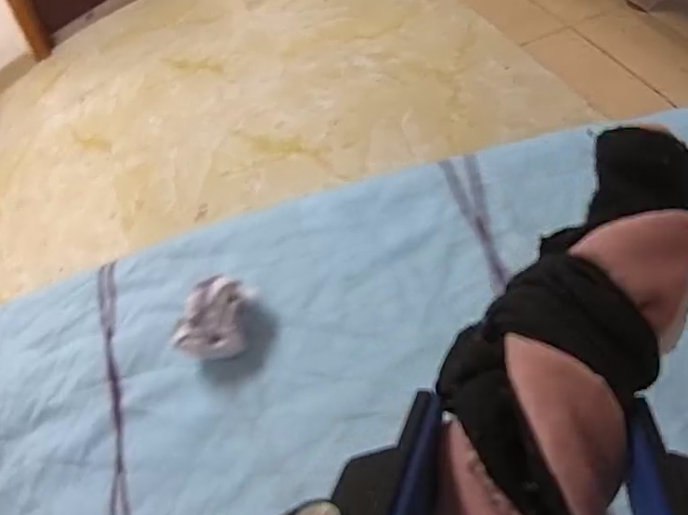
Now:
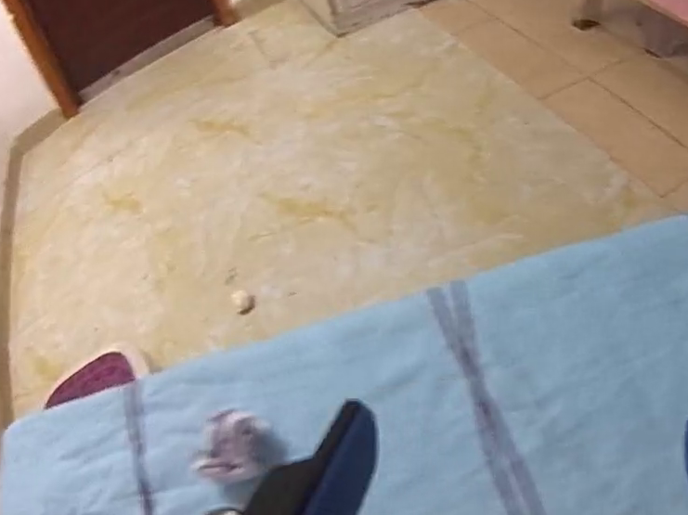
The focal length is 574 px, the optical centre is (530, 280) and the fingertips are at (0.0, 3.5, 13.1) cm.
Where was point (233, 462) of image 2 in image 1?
[216, 332]
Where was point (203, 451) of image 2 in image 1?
[183, 321]
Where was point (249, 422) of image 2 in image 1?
[235, 288]
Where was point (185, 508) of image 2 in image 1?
[159, 393]
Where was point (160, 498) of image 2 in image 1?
[130, 383]
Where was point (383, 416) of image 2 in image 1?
[389, 283]
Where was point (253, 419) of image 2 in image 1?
[240, 285]
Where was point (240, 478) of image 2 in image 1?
[223, 352]
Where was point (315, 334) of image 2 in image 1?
[314, 202]
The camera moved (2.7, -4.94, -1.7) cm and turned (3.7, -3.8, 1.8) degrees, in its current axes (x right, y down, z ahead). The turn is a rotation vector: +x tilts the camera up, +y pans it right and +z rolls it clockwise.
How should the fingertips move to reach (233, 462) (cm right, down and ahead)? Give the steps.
Same point in image 1: (216, 332)
Lens distortion: too large to triangulate
Depth by eye ≈ 24.6 cm
Right of the camera ≈ -14.7 cm
Down from the camera ≈ 9.0 cm
From the fingertips = (right, down, depth) - fingertips = (-14.7, 9.0, 24.6) - (0.0, 3.5, 13.1) = (-14.7, 5.5, 11.5) cm
Between the fingers? no
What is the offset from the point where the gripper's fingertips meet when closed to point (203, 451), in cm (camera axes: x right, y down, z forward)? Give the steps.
Same point in image 1: (183, 321)
Lens distortion: too large to triangulate
Depth by eye ≈ 24.4 cm
Right of the camera ≈ -16.3 cm
Down from the camera ≈ 8.6 cm
From the fingertips = (right, down, depth) - fingertips = (-16.3, 8.6, 24.4) - (0.0, 3.5, 13.1) = (-16.3, 5.1, 11.3) cm
Between the fingers? no
